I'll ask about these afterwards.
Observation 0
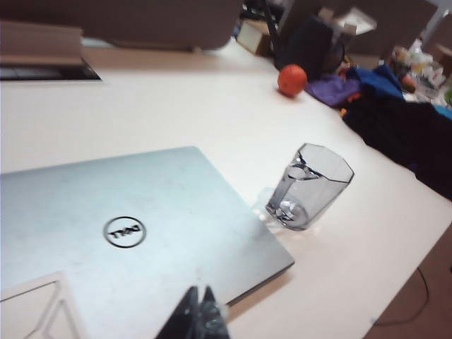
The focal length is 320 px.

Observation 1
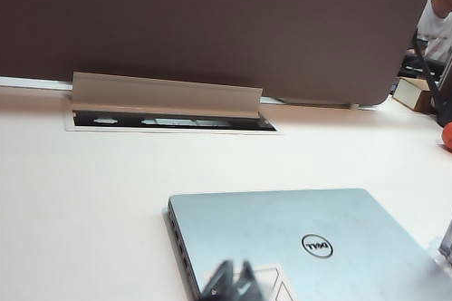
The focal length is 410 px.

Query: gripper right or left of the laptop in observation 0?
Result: right
